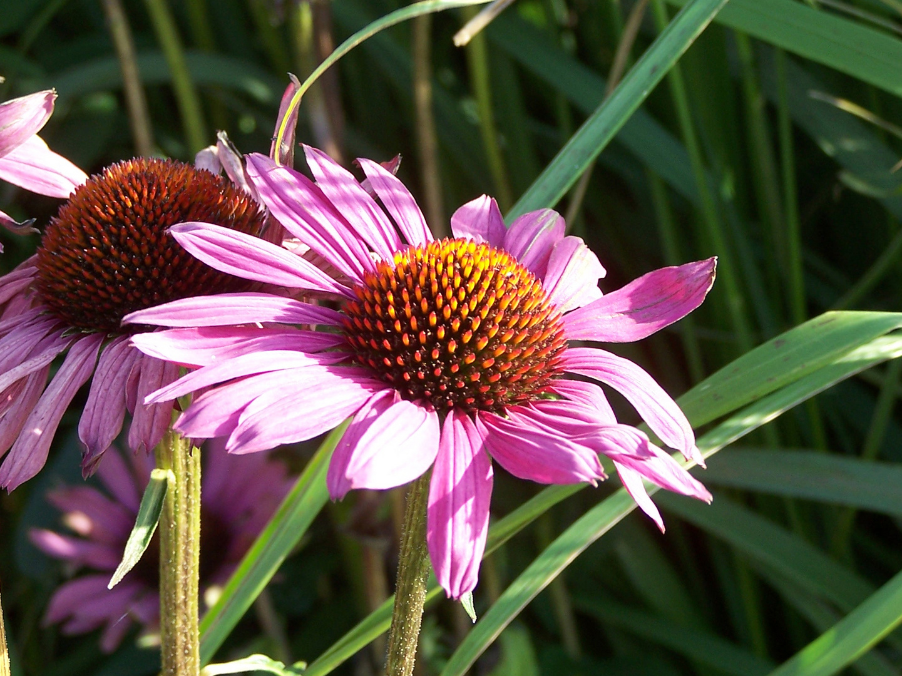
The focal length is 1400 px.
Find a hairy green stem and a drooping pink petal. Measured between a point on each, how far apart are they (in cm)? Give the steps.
Hairy green stem: pixel (179, 557), depth ≈ 23.5 cm
Drooping pink petal: pixel (233, 312), depth ≈ 22.2 cm
Gap across the image ≈ 4.2 cm
Depth gap = 23.5 - 22.2 = 1.3 cm
Total distance = √(gap across the image² + depth gap²) = √(4.2² + 1.3²) = 4.4 cm
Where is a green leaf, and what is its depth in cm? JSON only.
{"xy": [269, 549], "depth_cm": 28.7}
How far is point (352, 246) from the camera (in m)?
0.25
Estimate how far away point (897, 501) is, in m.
0.36
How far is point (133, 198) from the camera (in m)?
0.25
